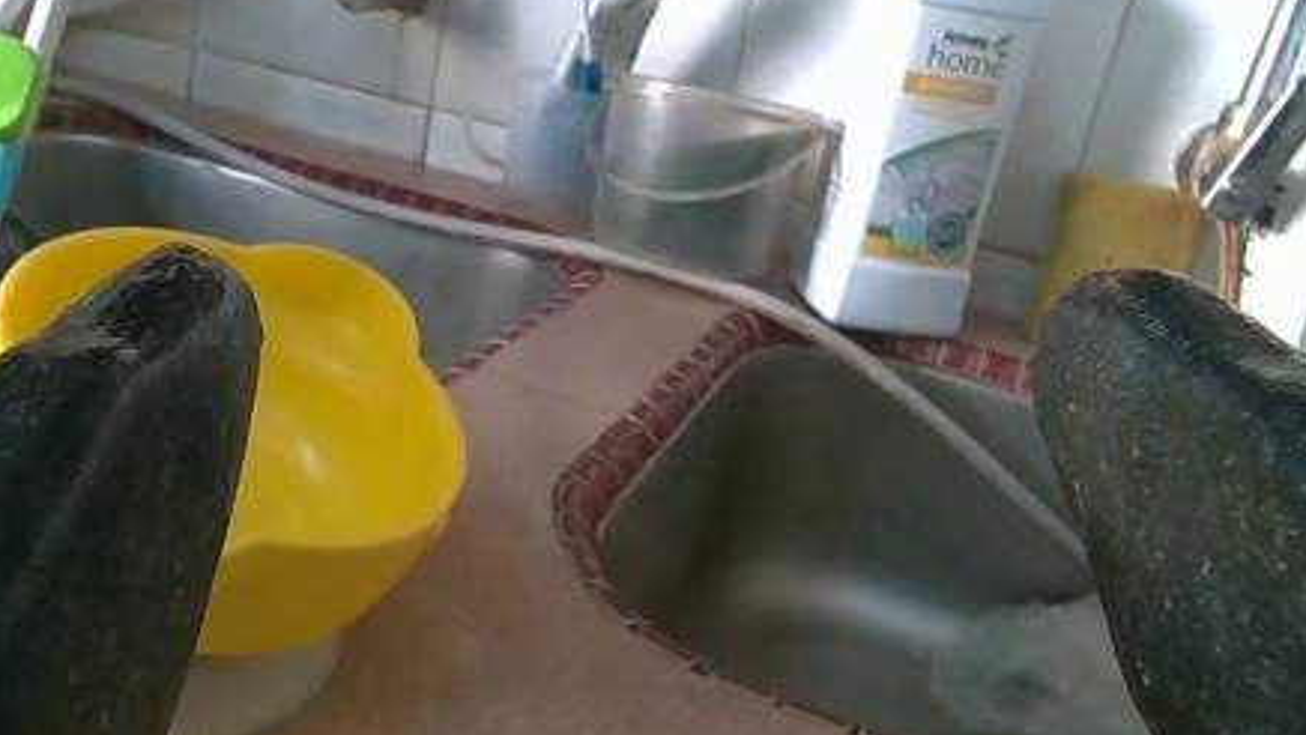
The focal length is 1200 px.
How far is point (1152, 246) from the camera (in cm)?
58.3
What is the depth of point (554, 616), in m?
0.32
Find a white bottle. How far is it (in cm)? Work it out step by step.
Location: (927, 126)
Opposite edges: (869, 79), (1012, 120)
Size in the image = sqrt((1012 - 869)^2 + (120 - 79)^2) = 149 px
Actual size: about 6.9 cm
Depth = focal length * actual size / size in the image = 1200 * 6.9 / 149 = 55.6 cm
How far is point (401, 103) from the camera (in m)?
0.77
